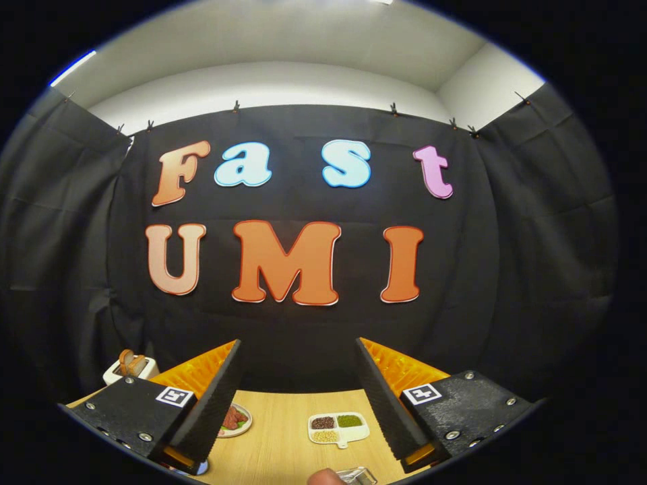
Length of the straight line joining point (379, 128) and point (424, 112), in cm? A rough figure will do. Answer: About 39 cm.
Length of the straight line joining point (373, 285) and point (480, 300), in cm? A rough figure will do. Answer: About 50 cm.
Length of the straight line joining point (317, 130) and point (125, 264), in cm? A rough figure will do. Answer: About 102 cm.
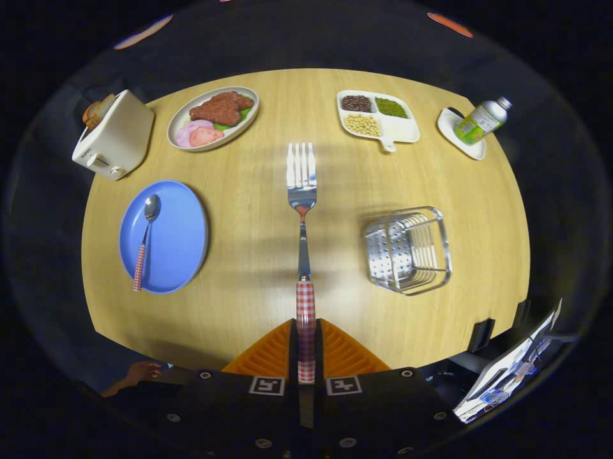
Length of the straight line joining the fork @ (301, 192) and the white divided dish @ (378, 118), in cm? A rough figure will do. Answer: About 30 cm.
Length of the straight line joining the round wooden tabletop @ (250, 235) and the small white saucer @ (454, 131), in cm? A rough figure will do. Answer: About 49 cm.
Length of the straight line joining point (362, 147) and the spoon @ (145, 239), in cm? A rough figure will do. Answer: About 42 cm.
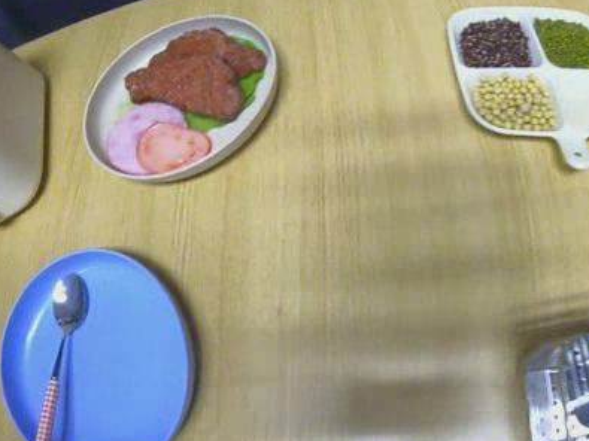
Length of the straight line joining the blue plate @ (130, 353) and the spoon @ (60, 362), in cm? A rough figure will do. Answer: About 7 cm.
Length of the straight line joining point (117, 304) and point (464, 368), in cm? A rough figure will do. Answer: About 27 cm.
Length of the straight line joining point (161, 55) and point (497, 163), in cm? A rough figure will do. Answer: About 35 cm.
